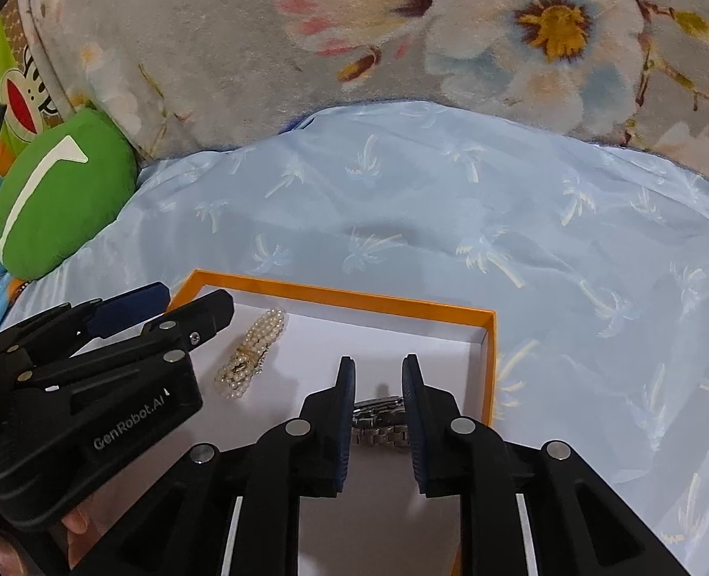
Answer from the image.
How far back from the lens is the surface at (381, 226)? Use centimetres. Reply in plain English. The depth of the surface at (381, 226) is 24.0 cm.
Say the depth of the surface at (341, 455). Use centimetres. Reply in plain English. Along the camera's viewing axis, the surface at (341, 455) is 7.3 cm out.
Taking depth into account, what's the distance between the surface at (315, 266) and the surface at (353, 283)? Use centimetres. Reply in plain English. Measured point to point, the surface at (315, 266) and the surface at (353, 283) are 3.5 cm apart.
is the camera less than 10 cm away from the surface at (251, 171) no
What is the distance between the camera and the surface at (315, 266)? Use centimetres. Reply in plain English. In camera coordinates, the surface at (315, 266) has a depth of 24.0 cm.
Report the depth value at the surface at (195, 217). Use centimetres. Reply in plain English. Seen from the camera, the surface at (195, 217) lies at a depth of 29.8 cm.
